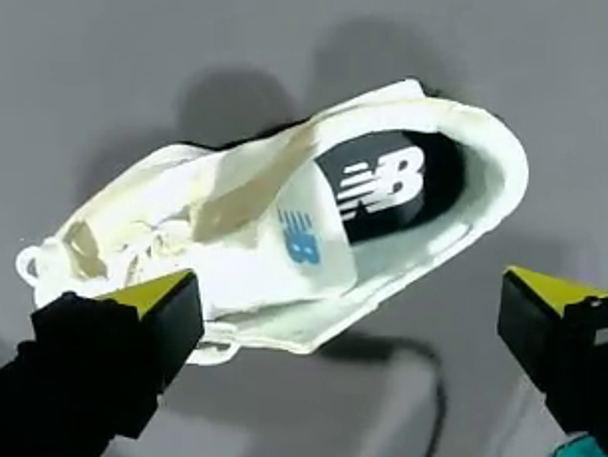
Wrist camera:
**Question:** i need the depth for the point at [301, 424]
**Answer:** 0.316 m

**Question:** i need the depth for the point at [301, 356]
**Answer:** 0.298 m

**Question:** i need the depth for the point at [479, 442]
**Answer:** 0.332 m

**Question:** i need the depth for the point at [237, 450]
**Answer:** 0.323 m

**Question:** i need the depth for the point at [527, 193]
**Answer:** 0.273 m

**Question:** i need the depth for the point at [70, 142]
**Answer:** 0.257 m

